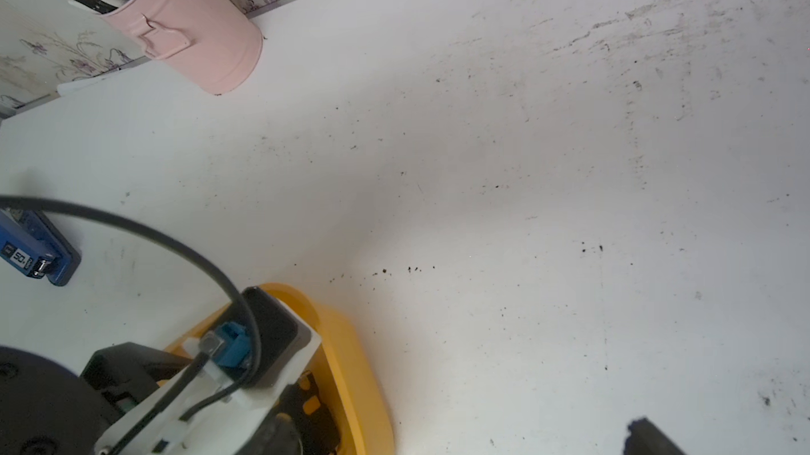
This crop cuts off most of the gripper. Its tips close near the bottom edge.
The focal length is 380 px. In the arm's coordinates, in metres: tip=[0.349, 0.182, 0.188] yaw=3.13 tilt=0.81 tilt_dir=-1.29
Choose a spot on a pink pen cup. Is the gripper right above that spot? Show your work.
Pink pen cup: at (187, 27)
Spot straight below the gripper: (530, 383)
Offset right in the image: about -0.299 m
Offset up in the image: about 0.291 m
Image right, in the arm's axes = (cos(yaw), sin(yaw)) = (cos(3.13), sin(3.13)) = (-1.000, 0.012)
Image up, in the arm's axes = (-sin(yaw), cos(yaw)) = (-0.012, -1.000)
Move = offset right * image right + offset up * image up = -0.299 * (-1.000, 0.012) + 0.291 * (-0.012, -1.000) = (0.296, -0.295) m
New position = tip + move = (0.349, 0.182) + (0.296, -0.295) = (0.645, -0.113) m
Length of the move = sqrt(0.296^2 + (-0.295)^2) = 0.418 m
Lined up (within 0.02 m)? 0.418 >= 0.02, so no
